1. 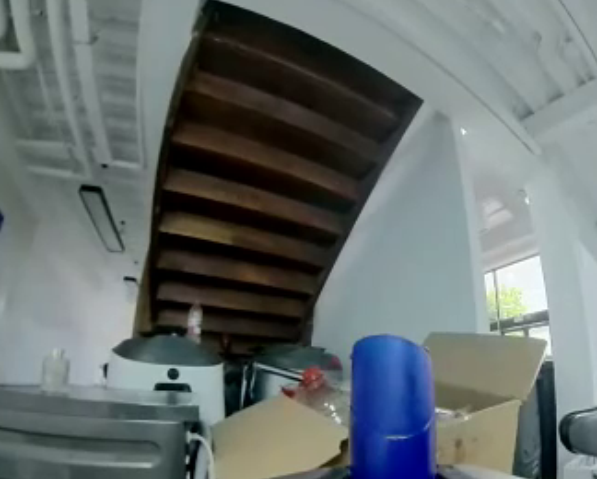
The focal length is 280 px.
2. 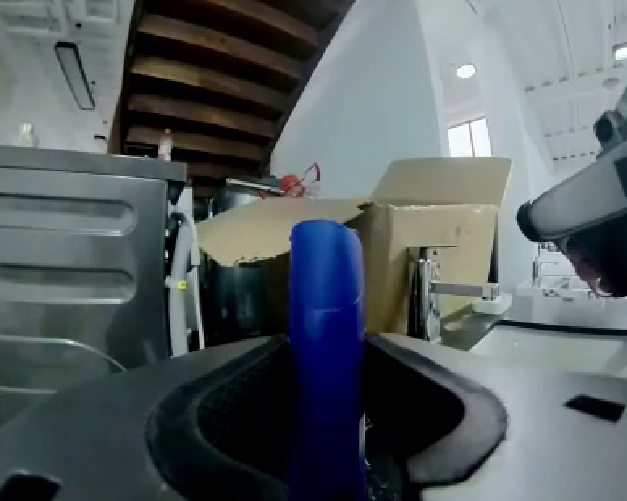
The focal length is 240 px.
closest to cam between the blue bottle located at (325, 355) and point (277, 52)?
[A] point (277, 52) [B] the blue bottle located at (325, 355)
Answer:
B
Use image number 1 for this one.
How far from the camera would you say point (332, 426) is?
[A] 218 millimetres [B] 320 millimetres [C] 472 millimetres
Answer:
C
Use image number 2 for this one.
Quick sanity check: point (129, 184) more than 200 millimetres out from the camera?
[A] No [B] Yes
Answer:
B
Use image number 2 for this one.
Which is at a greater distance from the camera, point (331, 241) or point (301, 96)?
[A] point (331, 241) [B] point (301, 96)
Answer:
B
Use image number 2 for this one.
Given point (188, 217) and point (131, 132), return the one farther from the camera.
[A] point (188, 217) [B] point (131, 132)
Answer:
B
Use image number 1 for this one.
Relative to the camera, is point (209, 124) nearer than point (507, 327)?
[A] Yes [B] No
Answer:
A
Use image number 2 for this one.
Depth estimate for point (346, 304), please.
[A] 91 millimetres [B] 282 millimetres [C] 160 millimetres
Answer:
A
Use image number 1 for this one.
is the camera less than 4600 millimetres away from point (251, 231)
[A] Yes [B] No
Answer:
A
